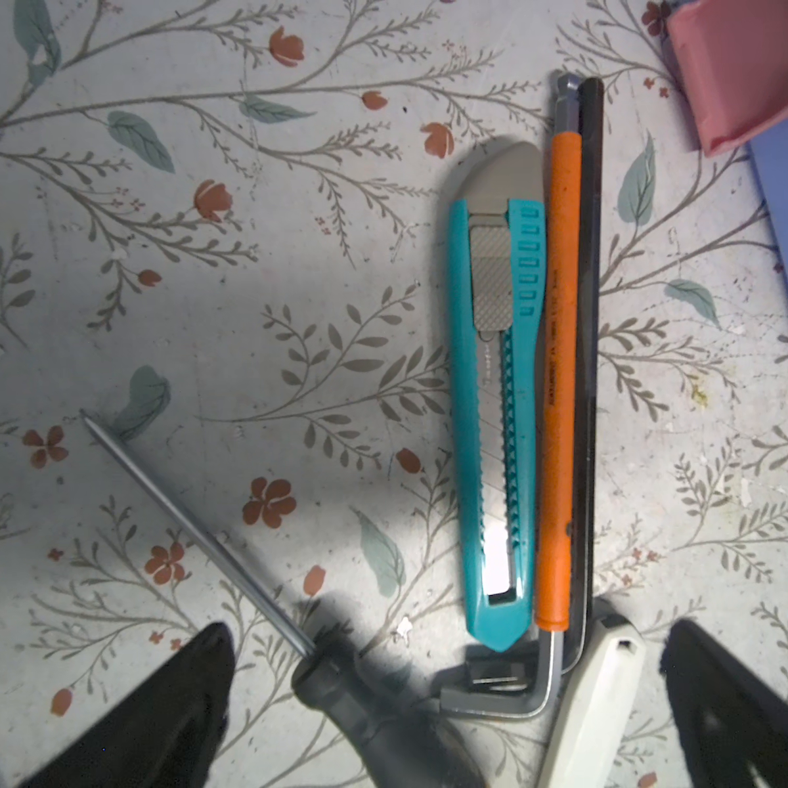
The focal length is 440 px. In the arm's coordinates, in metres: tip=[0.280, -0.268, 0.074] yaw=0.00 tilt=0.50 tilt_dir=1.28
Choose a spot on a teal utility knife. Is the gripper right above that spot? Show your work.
Teal utility knife: at (498, 209)
Going straight down, the gripper lands at: (417, 551)
Offset right in the picture ≈ 0.025 m
Offset up in the picture ≈ 0.108 m
Picture right, in the arm's axes = (cos(yaw), sin(yaw)) = (cos(0.00), sin(0.00)) = (1.000, 0.000)
Picture up, in the arm's axes = (-sin(yaw), cos(yaw)) = (0.000, 1.000)
Move = offset right * picture right + offset up * picture up = 0.025 * (1.000, 0.000) + 0.108 * (0.000, 1.000) = (0.025, 0.108) m
Target = tip + move = (0.280, -0.268) + (0.025, 0.108) = (0.305, -0.160) m
Distance to move = sqrt(0.025^2 + 0.108^2) = 0.111 m
Lined up (within 0.02 m)? 0.111 >= 0.02, so no
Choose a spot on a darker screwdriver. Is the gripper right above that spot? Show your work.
Darker screwdriver: at (415, 753)
Going straight down, the gripper lands at: (417, 551)
Offset right in the picture ≈ -0.003 m
Offset up in the picture ≈ -0.051 m
Picture right, in the arm's axes = (cos(yaw), sin(yaw)) = (cos(0.00), sin(0.00)) = (1.000, 0.000)
Picture up, in the arm's axes = (-sin(yaw), cos(yaw)) = (0.000, 1.000)
Move = offset right * picture right + offset up * picture up = -0.003 * (1.000, 0.000) + (-0.051) * (0.000, 1.000) = (-0.003, -0.051) m
Target = tip + move = (0.280, -0.268) + (-0.003, -0.051) = (0.277, -0.319) m
Distance to move = sqrt((-0.003)^2 + (-0.051)^2) = 0.051 m
Lined up (within 0.02 m)? 0.051 >= 0.02, so no
